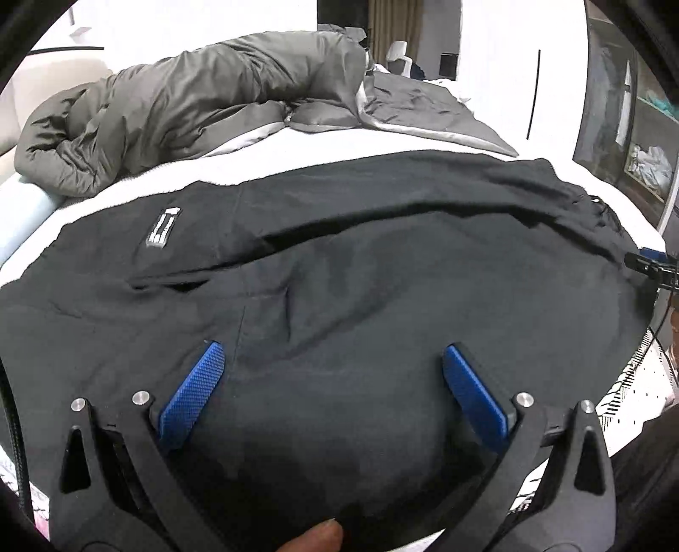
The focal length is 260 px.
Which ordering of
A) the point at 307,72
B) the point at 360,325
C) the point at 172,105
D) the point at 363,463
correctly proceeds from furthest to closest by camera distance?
1. the point at 307,72
2. the point at 172,105
3. the point at 360,325
4. the point at 363,463

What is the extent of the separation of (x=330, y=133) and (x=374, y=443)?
61.4 cm

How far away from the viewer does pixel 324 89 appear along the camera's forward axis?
1.937 ft

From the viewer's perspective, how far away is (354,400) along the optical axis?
11.0cm

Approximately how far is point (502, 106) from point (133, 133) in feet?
8.475

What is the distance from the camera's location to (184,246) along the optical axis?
0.625 ft

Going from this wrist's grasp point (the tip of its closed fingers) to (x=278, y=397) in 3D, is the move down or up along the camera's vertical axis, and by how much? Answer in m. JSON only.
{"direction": "down", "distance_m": 0.024}

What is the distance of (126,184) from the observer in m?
0.379

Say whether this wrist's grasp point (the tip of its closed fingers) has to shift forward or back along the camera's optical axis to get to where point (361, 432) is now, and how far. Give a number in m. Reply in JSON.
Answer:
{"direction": "back", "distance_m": 0.030}

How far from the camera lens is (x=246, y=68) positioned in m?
0.481

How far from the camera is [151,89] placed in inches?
13.06

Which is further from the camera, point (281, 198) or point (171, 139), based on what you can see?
point (171, 139)

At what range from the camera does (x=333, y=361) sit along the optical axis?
123mm

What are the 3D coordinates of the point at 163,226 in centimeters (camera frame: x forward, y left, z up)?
(21.1, 16.2, 4.3)

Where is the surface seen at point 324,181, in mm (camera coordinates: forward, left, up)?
(282, 9, 99)

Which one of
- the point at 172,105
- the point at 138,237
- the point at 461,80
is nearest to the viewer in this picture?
the point at 138,237

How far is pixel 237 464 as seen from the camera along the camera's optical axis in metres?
0.086

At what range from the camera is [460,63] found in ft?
4.543

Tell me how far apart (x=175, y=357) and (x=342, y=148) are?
452 mm

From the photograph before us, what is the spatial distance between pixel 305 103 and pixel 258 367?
70.8 centimetres

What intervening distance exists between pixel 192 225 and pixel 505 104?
260.4 centimetres

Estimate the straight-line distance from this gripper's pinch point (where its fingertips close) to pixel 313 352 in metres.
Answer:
0.012

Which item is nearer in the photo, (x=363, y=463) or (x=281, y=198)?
(x=363, y=463)

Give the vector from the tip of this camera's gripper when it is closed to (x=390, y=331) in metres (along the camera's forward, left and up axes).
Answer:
(0.000, -0.030, 0.003)

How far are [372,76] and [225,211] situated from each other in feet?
2.294

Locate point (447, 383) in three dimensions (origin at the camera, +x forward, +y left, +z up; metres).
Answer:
(0.106, -0.053, -0.052)

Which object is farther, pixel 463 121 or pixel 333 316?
pixel 463 121
